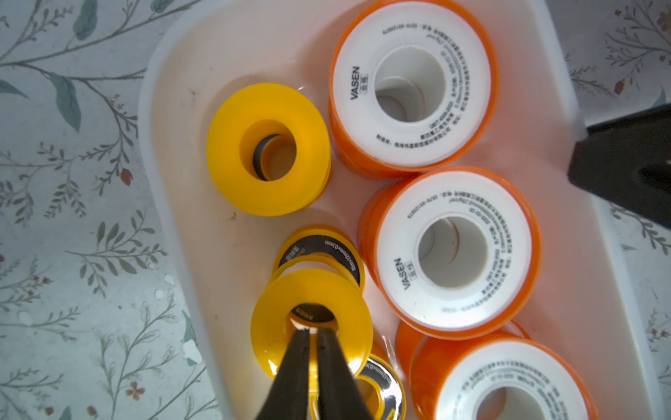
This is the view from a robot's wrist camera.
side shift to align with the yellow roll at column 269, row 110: 0.02 m to the left
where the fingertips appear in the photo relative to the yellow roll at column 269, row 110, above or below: below
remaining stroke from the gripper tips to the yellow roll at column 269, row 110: 0.05 m
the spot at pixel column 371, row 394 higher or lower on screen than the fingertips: lower
